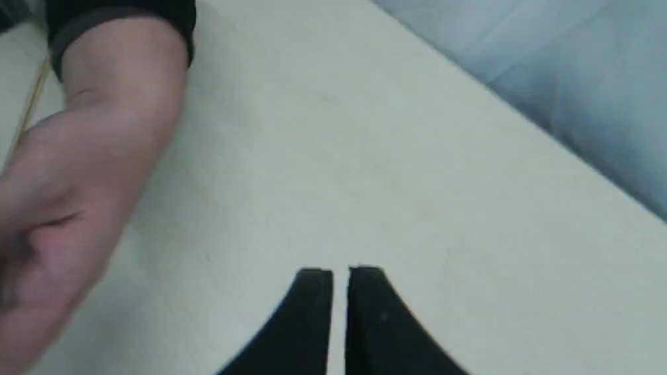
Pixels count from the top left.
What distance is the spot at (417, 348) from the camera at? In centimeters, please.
8.4 cm

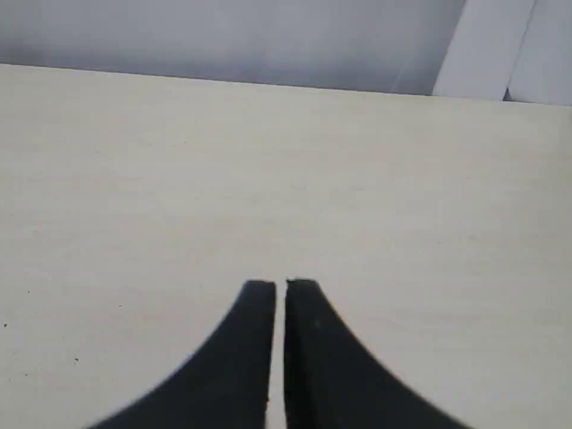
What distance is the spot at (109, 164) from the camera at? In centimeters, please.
48.9 cm

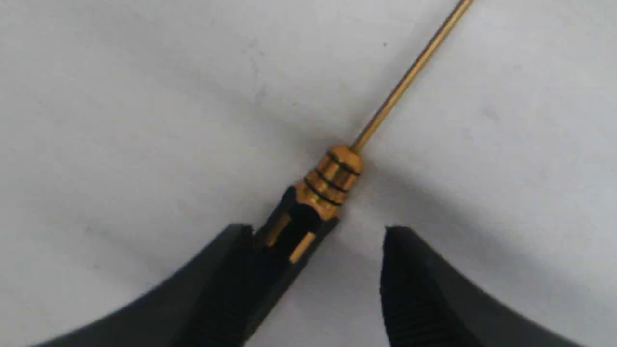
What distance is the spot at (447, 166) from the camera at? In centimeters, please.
13.2 cm

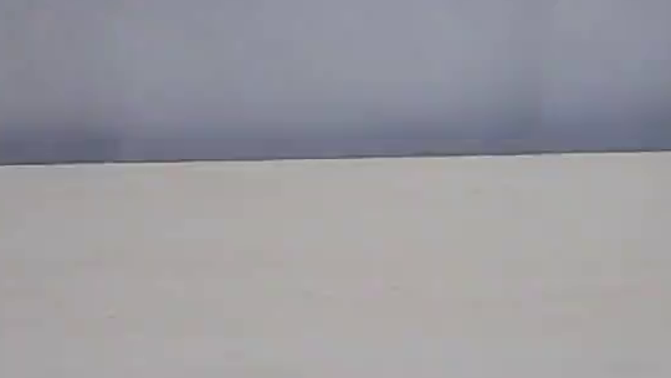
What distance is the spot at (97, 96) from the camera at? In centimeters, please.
75.3 cm

